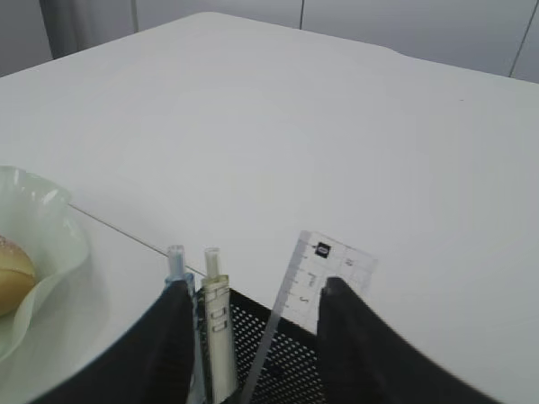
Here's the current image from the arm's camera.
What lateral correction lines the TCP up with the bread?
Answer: left 15.0 cm
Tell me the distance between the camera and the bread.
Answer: roughly 26.8 cm
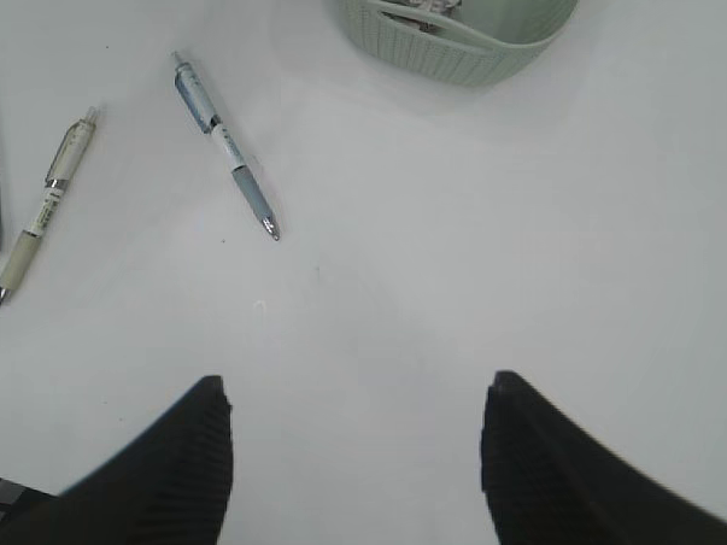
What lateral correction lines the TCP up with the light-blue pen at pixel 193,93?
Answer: left 10.5 cm
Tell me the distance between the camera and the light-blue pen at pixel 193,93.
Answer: roughly 41.2 cm
